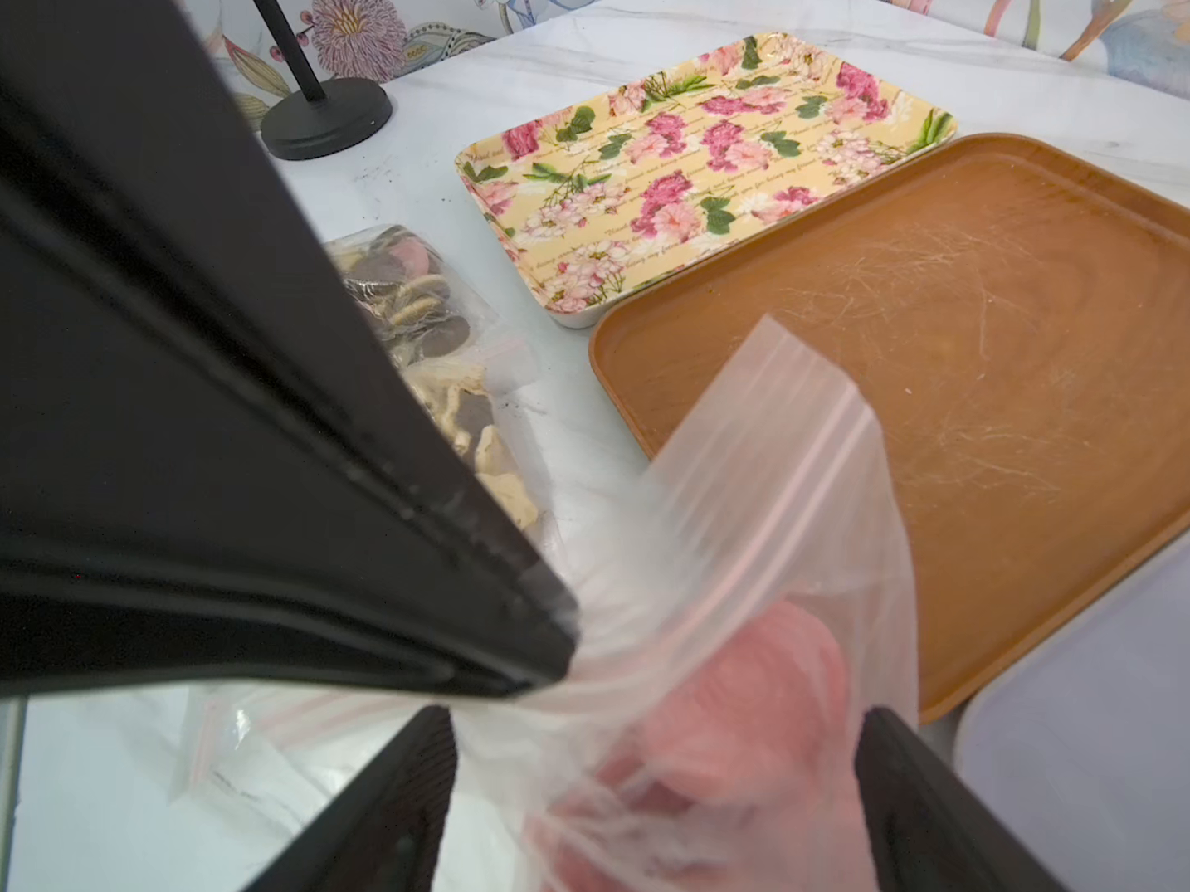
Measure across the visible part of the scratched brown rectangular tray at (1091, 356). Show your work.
Real size ≈ 23.3 cm
Edges: (864, 186), (1149, 554)
Size in pixels = sqrt((1149 - 864)^2 + (554 - 186)^2) = 465 px
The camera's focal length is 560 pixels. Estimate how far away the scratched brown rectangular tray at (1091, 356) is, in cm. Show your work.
Distance = focal length * real size / size in pixels = 560 * 23.3 / 465 = 28.1 cm
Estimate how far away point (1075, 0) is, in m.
0.432
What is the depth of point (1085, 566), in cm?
20.2
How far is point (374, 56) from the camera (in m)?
0.579
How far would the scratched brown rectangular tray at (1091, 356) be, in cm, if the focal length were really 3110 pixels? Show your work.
Distance = focal length * real size / size in pixels = 3110 * 23.3 / 465 = 155.8 cm
